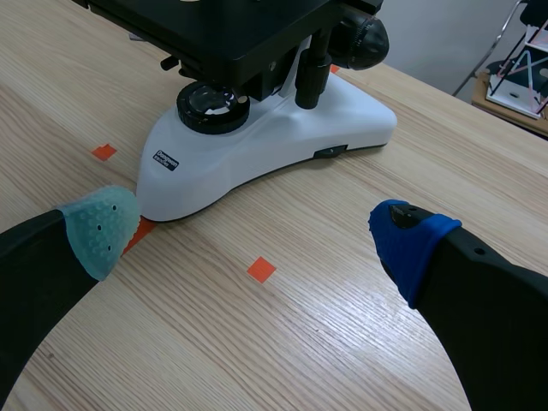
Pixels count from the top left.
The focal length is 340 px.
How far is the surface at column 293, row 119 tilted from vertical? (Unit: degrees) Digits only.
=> 58
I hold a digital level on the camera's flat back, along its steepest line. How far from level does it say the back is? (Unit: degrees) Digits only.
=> 34
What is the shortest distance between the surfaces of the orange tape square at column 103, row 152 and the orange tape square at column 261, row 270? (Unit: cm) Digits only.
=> 19.4
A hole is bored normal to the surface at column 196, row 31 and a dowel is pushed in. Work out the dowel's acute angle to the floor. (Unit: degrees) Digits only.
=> 87
